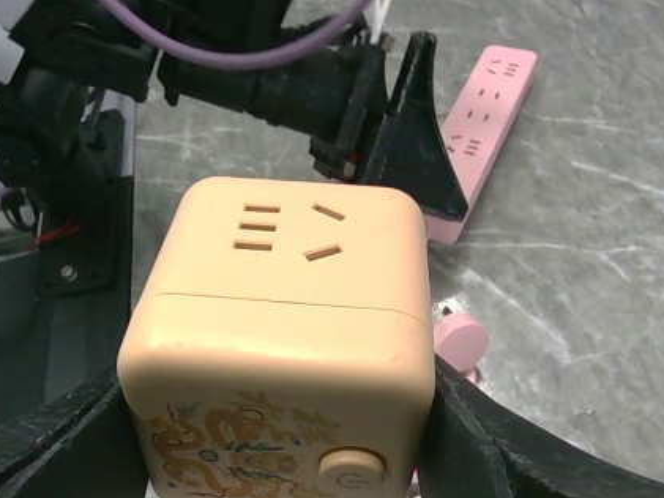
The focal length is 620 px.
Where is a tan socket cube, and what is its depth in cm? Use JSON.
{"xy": [278, 355], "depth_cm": 10.4}
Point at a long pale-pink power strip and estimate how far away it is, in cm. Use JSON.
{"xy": [480, 118], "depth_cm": 46.3}
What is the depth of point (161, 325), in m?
0.108
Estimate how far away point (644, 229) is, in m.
0.446
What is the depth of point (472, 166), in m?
0.431
